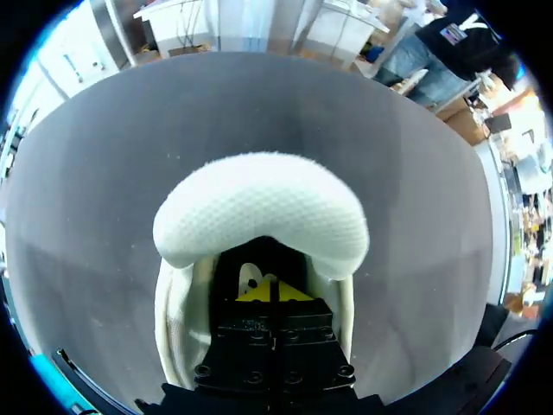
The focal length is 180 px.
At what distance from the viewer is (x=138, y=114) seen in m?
0.143

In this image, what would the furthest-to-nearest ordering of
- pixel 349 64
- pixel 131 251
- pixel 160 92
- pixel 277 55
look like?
pixel 349 64, pixel 277 55, pixel 160 92, pixel 131 251

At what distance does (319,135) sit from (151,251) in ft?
0.626

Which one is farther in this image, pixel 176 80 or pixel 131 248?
pixel 176 80

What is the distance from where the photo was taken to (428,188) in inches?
7.47

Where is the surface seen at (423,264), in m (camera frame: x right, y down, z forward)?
(0.189, 0.067, 0.169)

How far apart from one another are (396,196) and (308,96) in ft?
0.499

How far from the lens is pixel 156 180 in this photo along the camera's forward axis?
13.7 cm

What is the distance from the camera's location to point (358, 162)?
0.172 meters

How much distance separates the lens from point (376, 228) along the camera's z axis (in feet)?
0.535

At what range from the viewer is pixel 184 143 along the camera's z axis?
0.147m

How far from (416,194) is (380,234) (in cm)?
8.9

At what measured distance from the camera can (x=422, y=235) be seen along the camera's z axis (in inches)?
6.86

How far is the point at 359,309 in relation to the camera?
0.482ft

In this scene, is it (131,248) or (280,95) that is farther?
(280,95)

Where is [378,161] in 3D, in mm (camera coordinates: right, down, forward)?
(116, -57, 178)

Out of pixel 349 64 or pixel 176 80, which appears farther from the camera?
pixel 349 64

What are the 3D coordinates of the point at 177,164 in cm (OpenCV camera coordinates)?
(-8.7, -4.2, 14.3)

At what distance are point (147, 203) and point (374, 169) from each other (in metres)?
0.229

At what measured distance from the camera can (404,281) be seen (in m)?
0.160

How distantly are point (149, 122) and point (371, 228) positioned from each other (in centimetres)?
25.5

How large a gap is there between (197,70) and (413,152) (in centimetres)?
31.0

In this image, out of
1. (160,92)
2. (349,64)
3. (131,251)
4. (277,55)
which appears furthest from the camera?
(349,64)
